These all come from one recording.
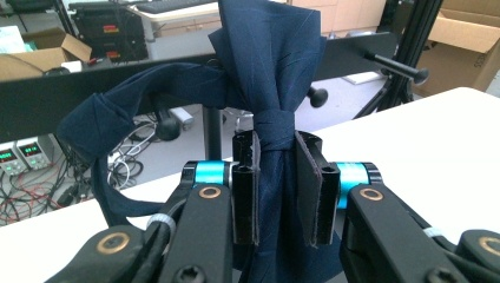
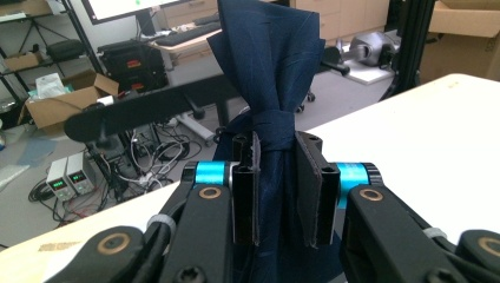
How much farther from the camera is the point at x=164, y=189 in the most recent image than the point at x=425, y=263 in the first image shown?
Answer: 0.374 m
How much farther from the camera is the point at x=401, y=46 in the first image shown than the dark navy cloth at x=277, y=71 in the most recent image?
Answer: 1.136 m
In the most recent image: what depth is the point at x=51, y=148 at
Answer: 1.939 m
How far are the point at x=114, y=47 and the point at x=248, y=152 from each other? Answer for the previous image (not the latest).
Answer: 2.700 m
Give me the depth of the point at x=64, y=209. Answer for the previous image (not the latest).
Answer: 0.308 m
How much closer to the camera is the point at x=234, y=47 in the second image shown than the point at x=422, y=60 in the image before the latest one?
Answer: 1.759 m
